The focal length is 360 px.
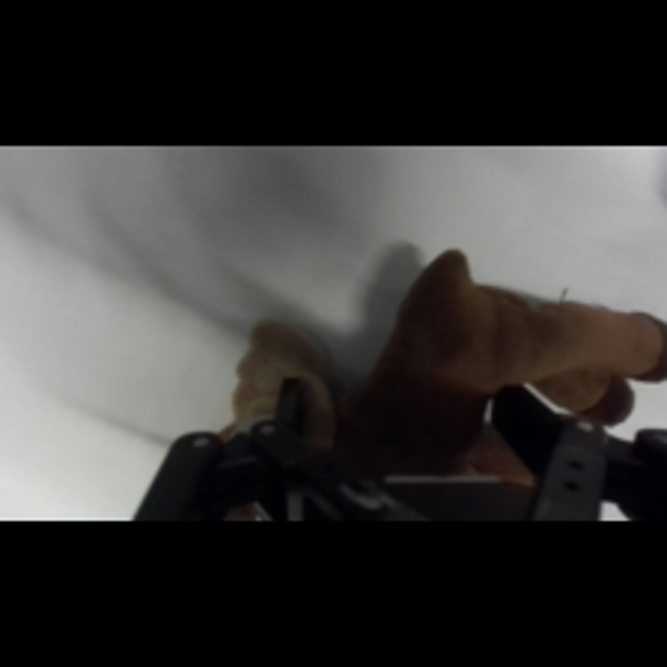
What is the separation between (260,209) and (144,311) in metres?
0.071

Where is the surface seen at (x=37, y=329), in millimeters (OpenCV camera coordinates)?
(-137, -4, 166)

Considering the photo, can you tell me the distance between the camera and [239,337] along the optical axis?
170 millimetres

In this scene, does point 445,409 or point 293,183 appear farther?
point 293,183

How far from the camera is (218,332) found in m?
0.169

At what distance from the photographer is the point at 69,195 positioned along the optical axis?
6.07 inches

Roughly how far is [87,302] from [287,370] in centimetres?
9.8

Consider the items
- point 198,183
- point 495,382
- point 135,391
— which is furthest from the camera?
point 135,391

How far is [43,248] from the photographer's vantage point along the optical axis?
0.520 ft

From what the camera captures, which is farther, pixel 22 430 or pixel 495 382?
pixel 22 430

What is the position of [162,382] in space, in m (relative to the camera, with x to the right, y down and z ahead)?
(-0.083, 0.022, 0.174)

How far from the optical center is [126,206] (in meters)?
0.156

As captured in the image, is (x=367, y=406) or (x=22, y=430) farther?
(x=22, y=430)

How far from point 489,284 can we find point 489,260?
0.43 inches

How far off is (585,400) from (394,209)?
118mm

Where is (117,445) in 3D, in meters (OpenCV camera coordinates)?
(-0.109, 0.054, 0.181)

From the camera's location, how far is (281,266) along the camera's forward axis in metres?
0.163

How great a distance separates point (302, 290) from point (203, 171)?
65mm

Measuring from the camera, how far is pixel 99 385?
0.569 ft

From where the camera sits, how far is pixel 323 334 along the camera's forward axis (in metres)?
0.171

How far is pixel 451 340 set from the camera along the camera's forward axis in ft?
0.401

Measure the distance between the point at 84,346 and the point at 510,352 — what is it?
18.3 cm

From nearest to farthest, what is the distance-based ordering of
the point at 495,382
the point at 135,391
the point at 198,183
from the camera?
the point at 495,382 < the point at 198,183 < the point at 135,391
